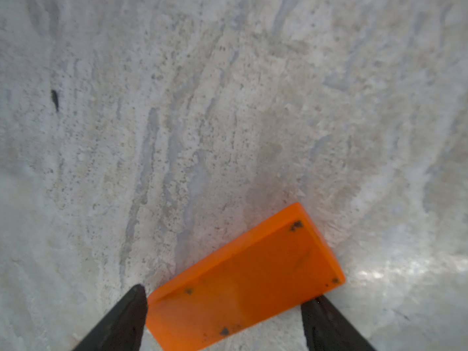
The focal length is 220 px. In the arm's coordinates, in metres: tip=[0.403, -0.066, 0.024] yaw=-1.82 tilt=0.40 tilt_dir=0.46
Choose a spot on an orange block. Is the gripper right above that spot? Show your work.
Orange block: pixel (242, 285)
Going straight down, the gripper lands at: (225, 292)
Error right in the image ~ 0.009 m
Error up in the image ~ 0.009 m
Image right, in the arm's axes = (cos(yaw), sin(yaw)) = (cos(-1.82), sin(-1.82)) = (-0.247, -0.969)
Image up, in the arm's axes = (-sin(yaw), cos(yaw)) = (0.969, -0.247)
Move = error right * image right + error up * image up = 0.009 * (-0.247, -0.969) + 0.009 * (0.969, -0.247) = (0.006, -0.011) m
Target = tip + move = (0.403, -0.066) + (0.006, -0.011) = (0.409, -0.077) m
Distance to move = sqrt(0.006**2 + (-0.011)**2) = 0.013 m
Lined up (within 0.02 m)? 0.013 < 0.02, so yes
